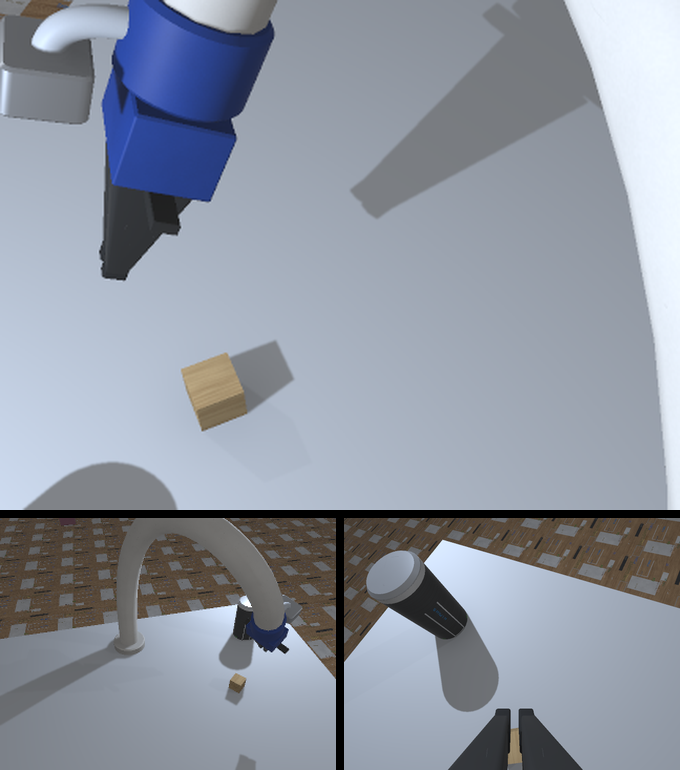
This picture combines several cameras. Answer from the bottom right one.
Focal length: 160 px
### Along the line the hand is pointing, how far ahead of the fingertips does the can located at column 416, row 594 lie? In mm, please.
91 mm

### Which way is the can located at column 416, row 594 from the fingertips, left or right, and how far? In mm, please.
106 mm left

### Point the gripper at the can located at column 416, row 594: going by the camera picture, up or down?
up

